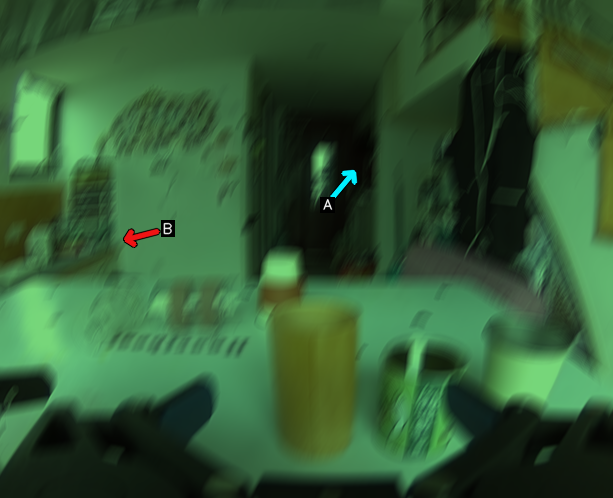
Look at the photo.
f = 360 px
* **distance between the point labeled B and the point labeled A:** 2.99 meters
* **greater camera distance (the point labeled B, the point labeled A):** The point labeled A
